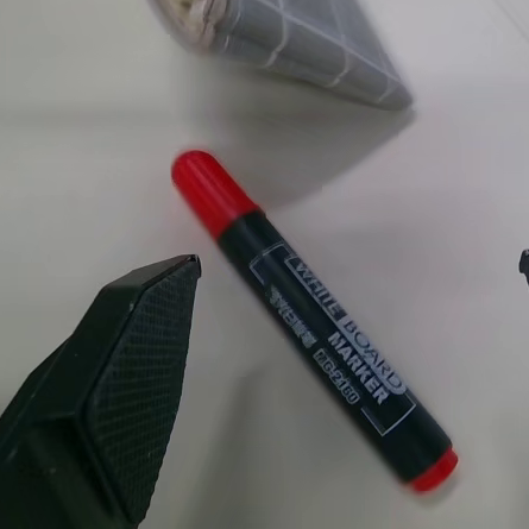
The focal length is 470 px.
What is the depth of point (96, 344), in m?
0.064
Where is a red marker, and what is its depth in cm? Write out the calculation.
Pixel: (309, 356)
Edge pixels: (179, 155), (443, 482)
Size in pixels = √((443 − 179)² + (482 − 155)²) = 420 px
True size ≈ 12.3 cm
Depth = focal length × true size ÷ size in pixels = 470 × 12.3 ÷ 420 = 13.8 cm
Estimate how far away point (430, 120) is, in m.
0.212
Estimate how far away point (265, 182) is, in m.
0.163
